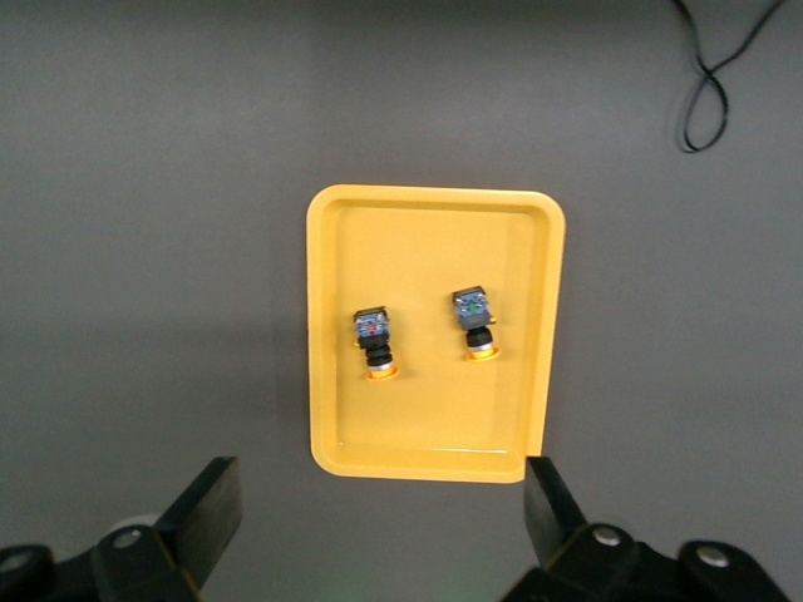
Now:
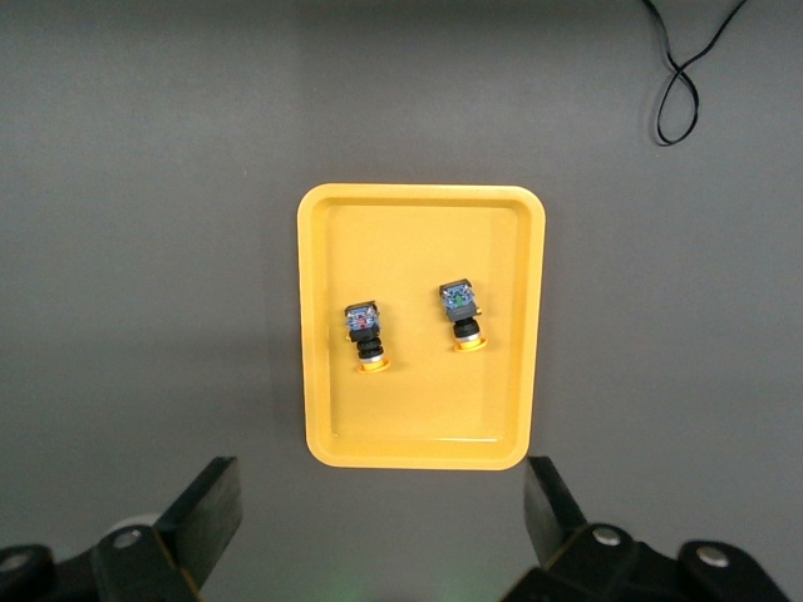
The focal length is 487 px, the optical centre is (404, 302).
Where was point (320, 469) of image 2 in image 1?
[324, 477]
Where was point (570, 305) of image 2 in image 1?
[586, 315]
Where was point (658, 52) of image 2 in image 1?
[687, 54]
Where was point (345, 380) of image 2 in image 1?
[352, 387]
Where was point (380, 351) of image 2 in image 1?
[389, 359]
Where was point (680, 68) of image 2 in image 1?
[710, 72]
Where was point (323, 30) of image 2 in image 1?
[338, 24]
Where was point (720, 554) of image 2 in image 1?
on the gripper
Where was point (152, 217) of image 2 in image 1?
[156, 215]
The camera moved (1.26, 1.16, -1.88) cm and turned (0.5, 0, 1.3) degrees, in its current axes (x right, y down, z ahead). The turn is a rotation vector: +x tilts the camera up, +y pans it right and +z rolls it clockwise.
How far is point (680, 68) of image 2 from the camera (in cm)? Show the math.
Match in image 1: (710, 72)
Lens distortion: small
Without the rotation = (710, 72) rotated by (-0.5, 0, -1.3) degrees = (704, 70)
Shift in x = 704 − 680 = 24 px
Pixels from centre = 704 − 404 = 300 px
Depth = (focal length × move right − pixels from centre × move ahead) / shift = (487 × 1.26 − 300 × (-1.88)) / 24 = (613.62 − (-564)) / 24 = 1177.62 / 24 = 49.1 cm
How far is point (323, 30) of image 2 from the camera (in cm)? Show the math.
Match in image 1: (338, 24)
Lens distortion: small
Without the rotation = (338, 24) rotated by (-0.5, 0, -1.3) degrees = (332, 31)
Shift in x = 332 − 323 = 9 px, too small to triangulate
Estimated depth ≈ 50.4 cm
